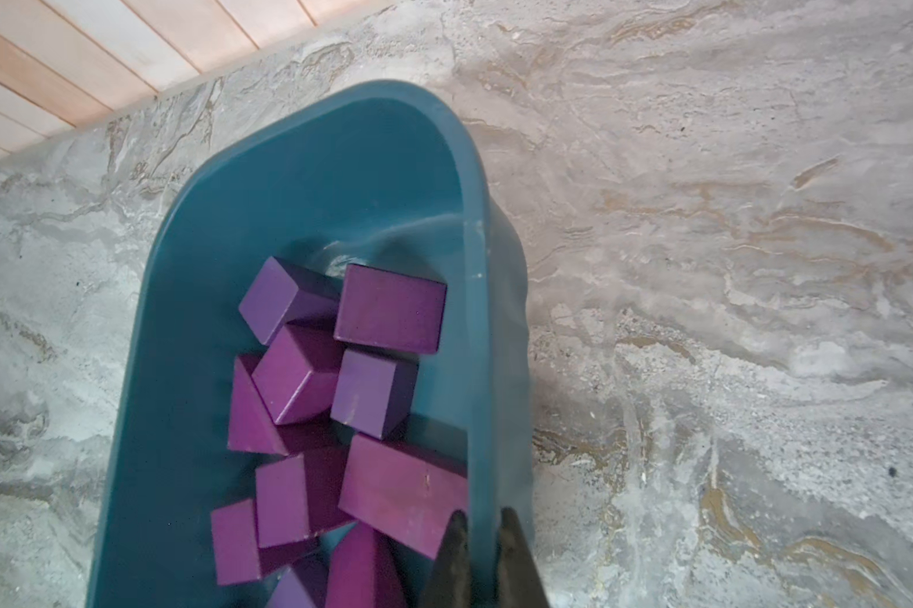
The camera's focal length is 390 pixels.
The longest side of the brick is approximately 4.2 cm.
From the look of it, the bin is 15.8 cm from the camera.
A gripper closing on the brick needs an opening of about 3.0 cm.
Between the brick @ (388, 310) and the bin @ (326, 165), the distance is 6.0 cm.
